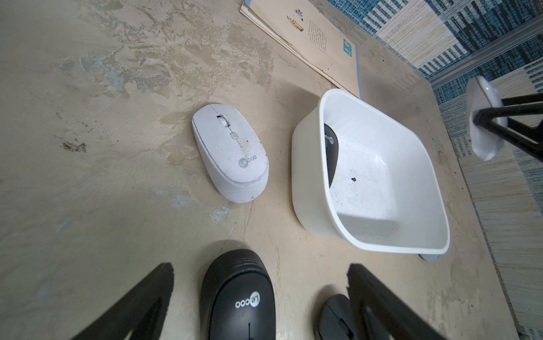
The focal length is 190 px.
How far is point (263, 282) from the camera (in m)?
0.150
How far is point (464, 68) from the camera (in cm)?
64.1
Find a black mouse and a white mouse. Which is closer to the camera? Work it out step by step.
Black mouse: at (236, 294), depth ≈ 13.8 cm
White mouse: at (230, 148), depth ≈ 17.2 cm
Depths: 13.8 < 17.2
Answer: black mouse
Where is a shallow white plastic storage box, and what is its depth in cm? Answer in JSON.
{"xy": [383, 210], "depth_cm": 30.8}
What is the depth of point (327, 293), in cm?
21.3
